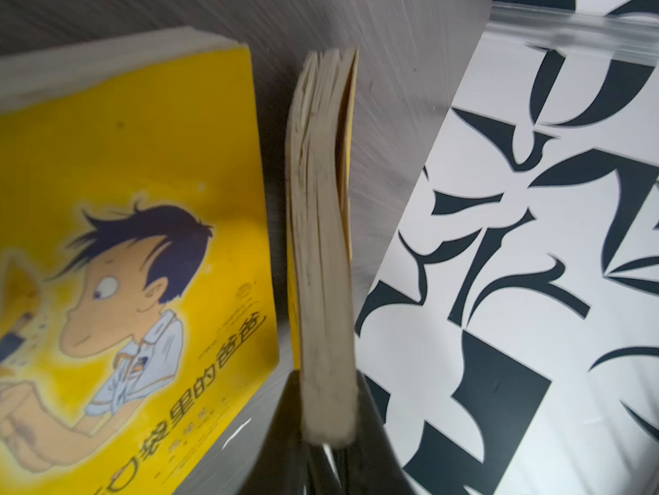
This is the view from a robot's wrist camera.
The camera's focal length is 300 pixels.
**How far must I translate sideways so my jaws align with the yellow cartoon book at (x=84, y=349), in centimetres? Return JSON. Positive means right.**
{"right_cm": -7.2}

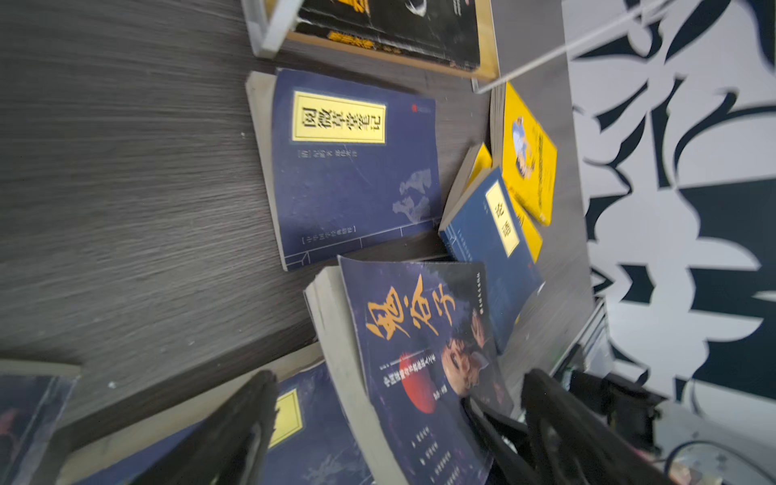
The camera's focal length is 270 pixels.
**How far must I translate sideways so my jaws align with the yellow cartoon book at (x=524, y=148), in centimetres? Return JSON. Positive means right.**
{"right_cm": 20.4}

